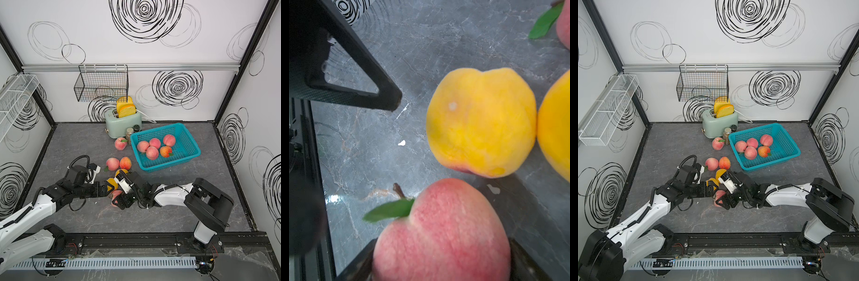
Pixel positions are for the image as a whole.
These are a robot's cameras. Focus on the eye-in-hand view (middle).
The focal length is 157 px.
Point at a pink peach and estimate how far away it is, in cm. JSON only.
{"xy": [441, 231], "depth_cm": 7.0}
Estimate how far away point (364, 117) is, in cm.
24.4
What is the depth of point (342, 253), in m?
0.18
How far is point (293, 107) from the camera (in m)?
0.35
